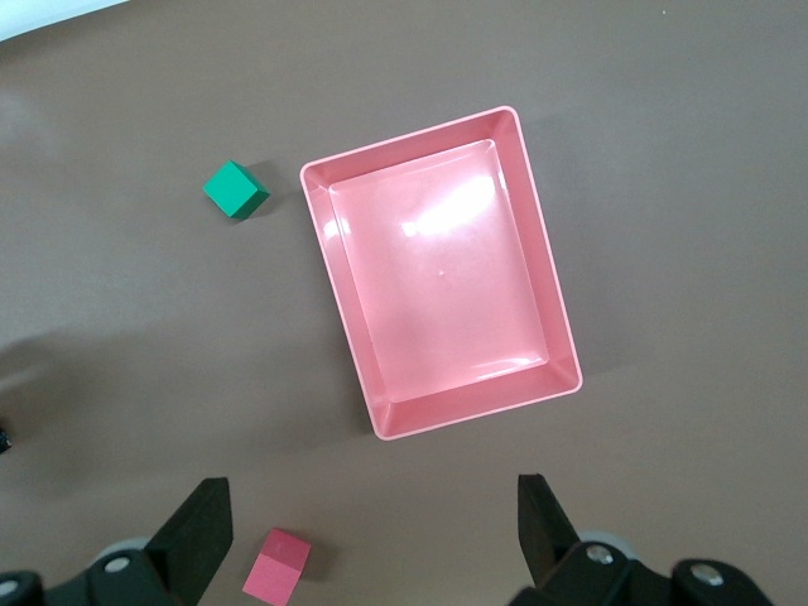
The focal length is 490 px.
> Figure out whether the pink plastic tray at x=347, y=303 lies left or right of the hand.
Left.
> Looking at this photo, what's the depth of the pink plastic tray at x=347, y=303? Round it.
Approximately 0.58 m.
